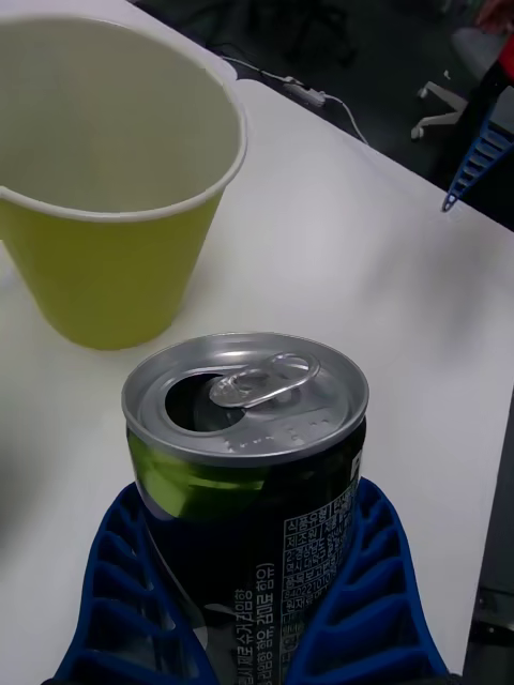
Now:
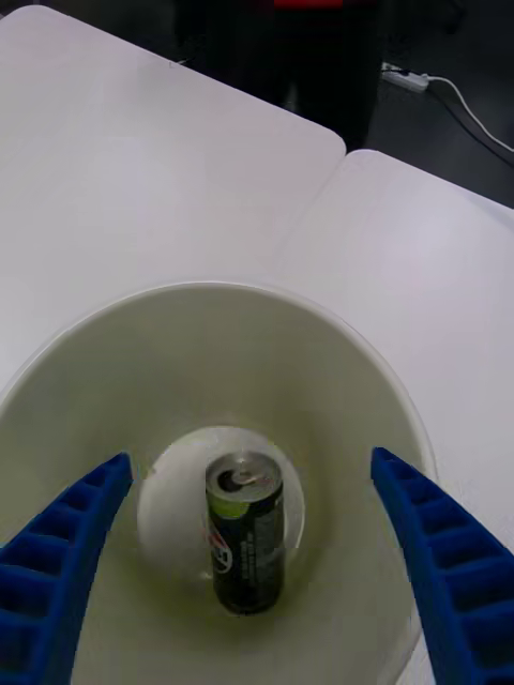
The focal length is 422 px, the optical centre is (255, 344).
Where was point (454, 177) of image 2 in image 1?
hidden
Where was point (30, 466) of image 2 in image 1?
out of view
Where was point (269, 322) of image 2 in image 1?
[153, 68]
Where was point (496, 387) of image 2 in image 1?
[329, 240]
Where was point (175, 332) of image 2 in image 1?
[84, 66]
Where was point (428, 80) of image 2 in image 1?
[325, 97]
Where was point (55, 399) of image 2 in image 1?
out of view
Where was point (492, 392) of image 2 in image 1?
[326, 242]
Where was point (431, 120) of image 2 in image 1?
hidden
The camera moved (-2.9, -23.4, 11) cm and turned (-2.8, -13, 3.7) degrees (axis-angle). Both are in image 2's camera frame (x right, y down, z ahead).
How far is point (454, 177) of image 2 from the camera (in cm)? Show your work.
In image 1: hidden, so can't triangulate
Depth by eye: about 167.0 cm
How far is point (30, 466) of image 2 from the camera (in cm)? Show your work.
In image 1: out of view, so can't triangulate
Depth by eye: about 21.6 cm
